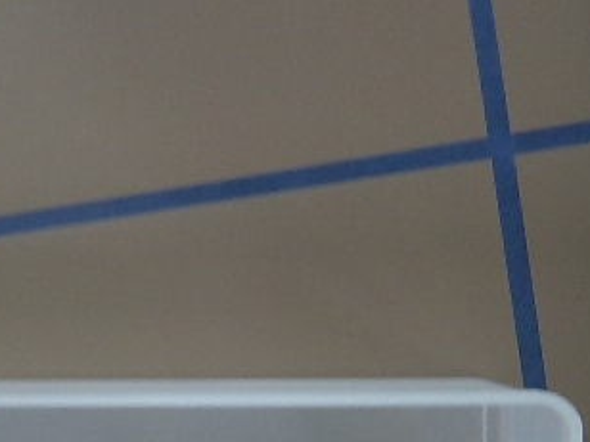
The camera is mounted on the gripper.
> What is the depth value of the point at (46, 435) in mm?
Depth: 415mm.
> Estimate, in the real 3D scene, the distance from the point at (16, 242) to the point at (363, 261). Use mm.
Roughly 165mm.
> Depth to the point at (363, 261), please. Use mm.
Depth: 411mm.
> How long would a straight line from the point at (225, 427) to the point at (341, 253) be in mm?
~98mm
> distance camera the point at (341, 253)
Use mm.
Around 412mm.
